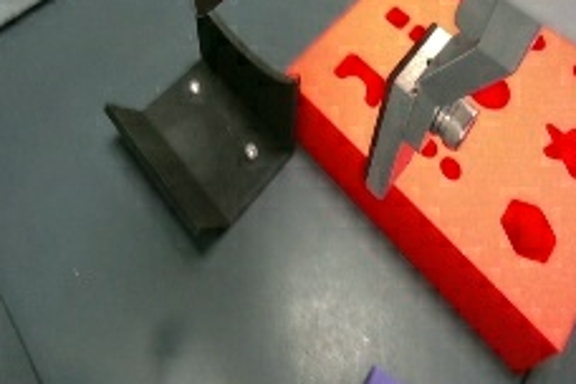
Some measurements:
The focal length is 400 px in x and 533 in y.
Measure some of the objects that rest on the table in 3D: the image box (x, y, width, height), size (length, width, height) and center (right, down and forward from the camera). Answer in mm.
1. black metal bracket: [106, 15, 192, 220]; [117, 106, 59]; [-70, -50, 316] mm

